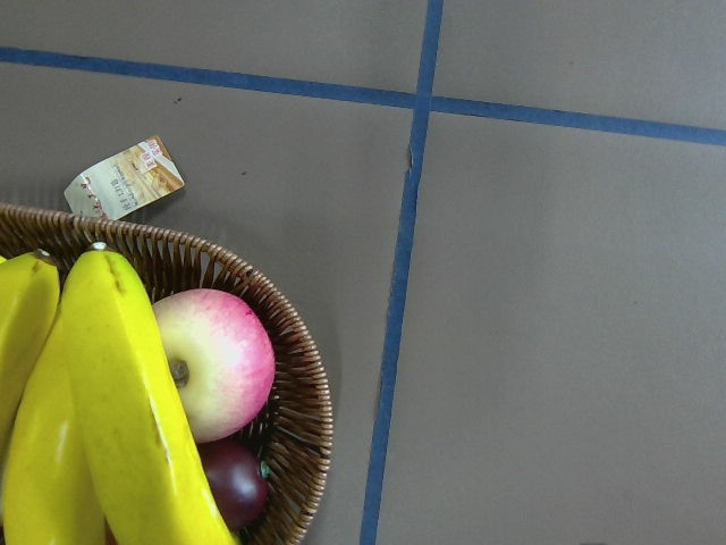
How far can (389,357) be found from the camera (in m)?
0.337

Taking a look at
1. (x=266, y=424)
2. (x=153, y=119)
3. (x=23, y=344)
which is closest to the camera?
(x=23, y=344)

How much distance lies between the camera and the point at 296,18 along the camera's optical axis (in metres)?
0.344

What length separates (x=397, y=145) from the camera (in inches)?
13.39

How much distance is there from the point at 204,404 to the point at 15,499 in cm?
8.9

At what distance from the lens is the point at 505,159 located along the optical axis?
339 millimetres

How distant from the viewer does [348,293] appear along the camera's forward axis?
13.31 inches

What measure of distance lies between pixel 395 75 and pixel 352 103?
0.110 feet

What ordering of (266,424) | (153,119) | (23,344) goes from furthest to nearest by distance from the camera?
(153,119)
(266,424)
(23,344)

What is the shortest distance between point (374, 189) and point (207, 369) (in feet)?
0.509

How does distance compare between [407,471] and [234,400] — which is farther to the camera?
[407,471]

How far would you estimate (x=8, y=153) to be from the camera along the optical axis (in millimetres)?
344

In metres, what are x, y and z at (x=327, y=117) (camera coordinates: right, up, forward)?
(-0.024, 0.100, 0.341)

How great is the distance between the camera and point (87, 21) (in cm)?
34.6

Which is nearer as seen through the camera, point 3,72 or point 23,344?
point 23,344

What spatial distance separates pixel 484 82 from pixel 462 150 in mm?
47

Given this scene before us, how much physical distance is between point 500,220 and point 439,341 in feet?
0.285

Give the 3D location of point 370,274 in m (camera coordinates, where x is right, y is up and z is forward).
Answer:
(0.004, -0.002, 0.338)

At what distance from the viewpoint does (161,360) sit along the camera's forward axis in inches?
8.43

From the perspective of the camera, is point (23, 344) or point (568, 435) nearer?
point (23, 344)

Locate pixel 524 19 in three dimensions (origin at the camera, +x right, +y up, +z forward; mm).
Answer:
(104, 163, 341)

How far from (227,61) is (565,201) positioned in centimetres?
23.8

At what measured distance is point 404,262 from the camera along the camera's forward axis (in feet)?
1.110
